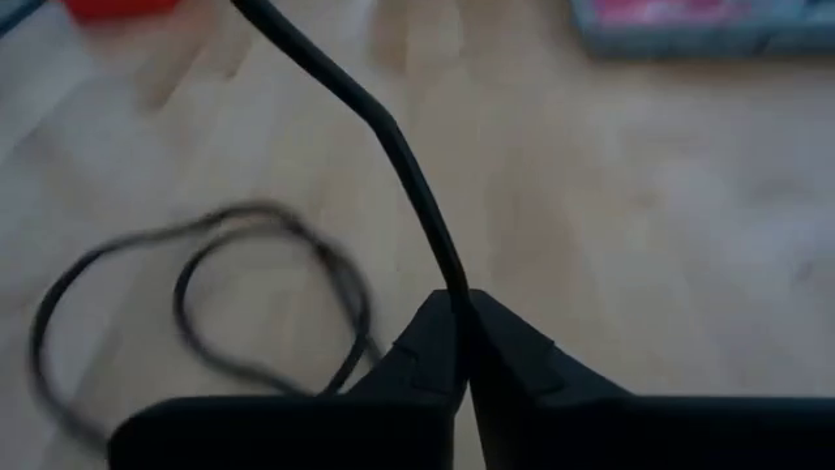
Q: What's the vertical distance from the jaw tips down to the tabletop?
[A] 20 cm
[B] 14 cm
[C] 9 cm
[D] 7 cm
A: D
